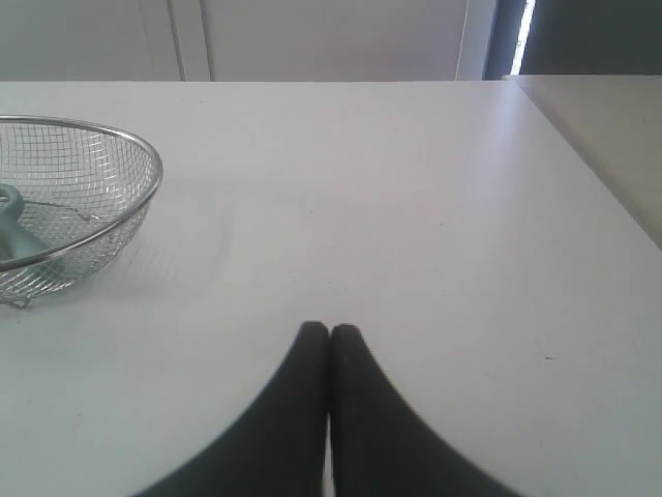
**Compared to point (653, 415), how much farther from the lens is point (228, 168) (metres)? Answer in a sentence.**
The depth of point (228, 168) minus the depth of point (653, 415) comes out to 0.226m.

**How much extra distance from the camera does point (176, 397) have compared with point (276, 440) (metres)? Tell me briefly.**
Along the viewing axis, point (176, 397) lies beyond point (276, 440) by 0.228m.

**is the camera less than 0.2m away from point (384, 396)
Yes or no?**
yes

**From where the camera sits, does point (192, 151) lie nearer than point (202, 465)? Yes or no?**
no

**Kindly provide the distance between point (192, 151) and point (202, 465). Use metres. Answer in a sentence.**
The segment joining point (192, 151) and point (202, 465) has a length of 0.500m.

